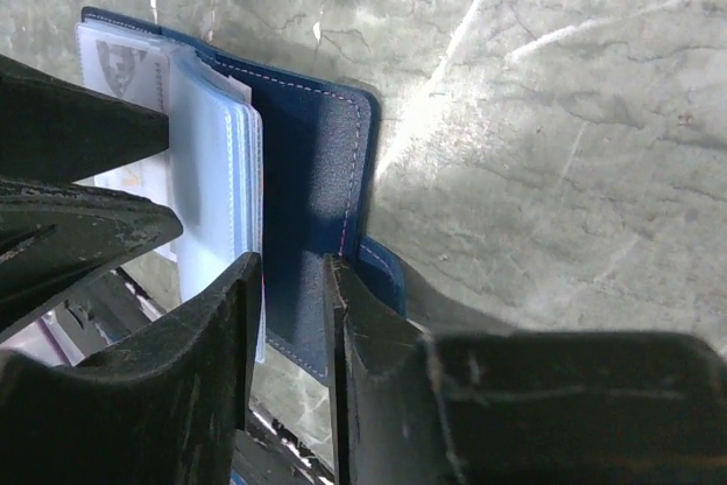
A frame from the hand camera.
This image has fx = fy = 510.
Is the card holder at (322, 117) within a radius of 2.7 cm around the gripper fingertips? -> Nope.
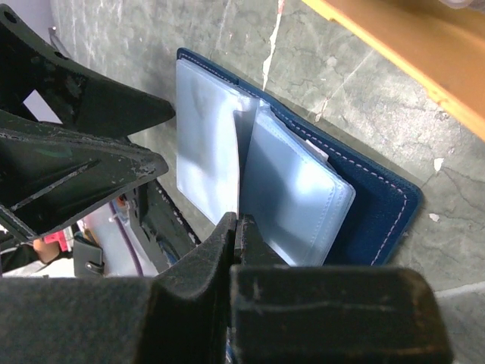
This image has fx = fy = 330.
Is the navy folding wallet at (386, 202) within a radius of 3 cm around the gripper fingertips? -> Nope.
